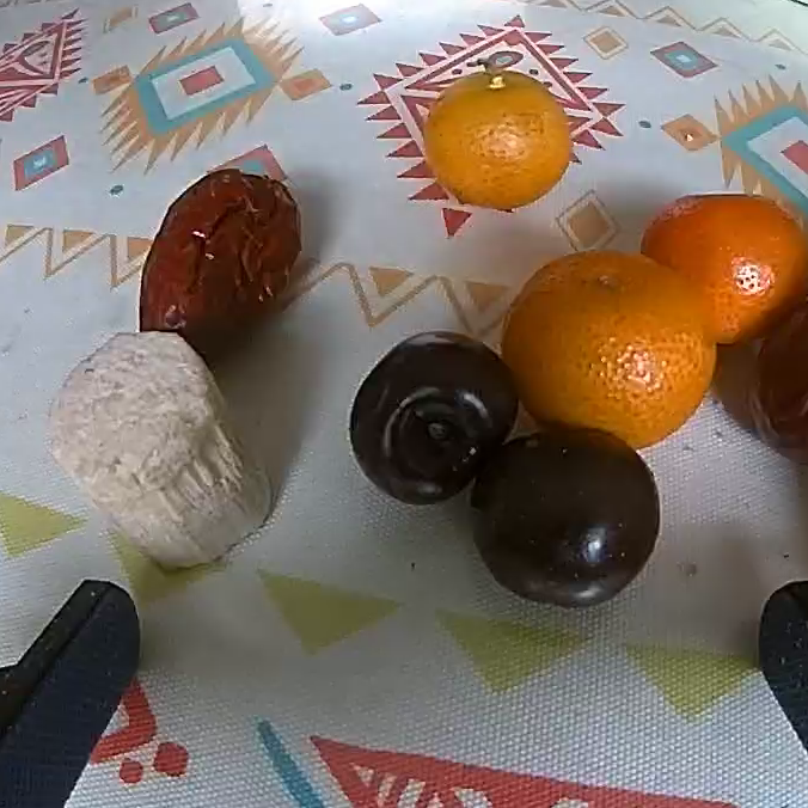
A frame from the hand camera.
(1) If you stood behind the camera looking the way it points, which hand would be on the side of the large orange at pixel (604, 347): right or left?
Solution: right
(2) If the large orange at pixel (604, 347) were pushed directly away from the centre of the photo, which way would it move in the image, left or right?
Solution: right
